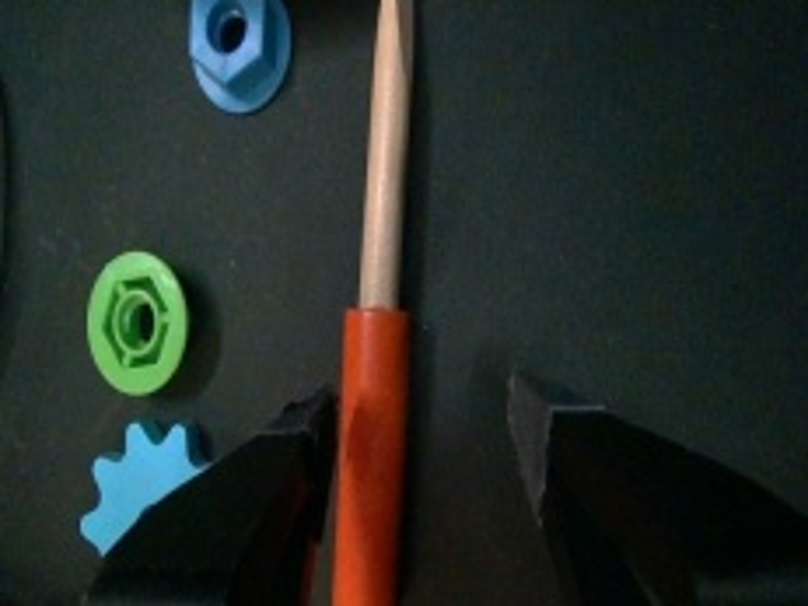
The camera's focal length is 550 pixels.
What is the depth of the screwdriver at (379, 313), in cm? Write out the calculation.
True span ≈ 1.6 cm
Edges: (347, 312), (407, 314)
Apparent span = √((407 - 347)² + (314 - 312)²) = 60 px
Distance = focal length · true span / apparent span = 550 · 1.6 / 60 = 14.7 cm
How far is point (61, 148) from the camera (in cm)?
18.0
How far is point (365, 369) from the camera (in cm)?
14.6
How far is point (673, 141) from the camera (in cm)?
14.8
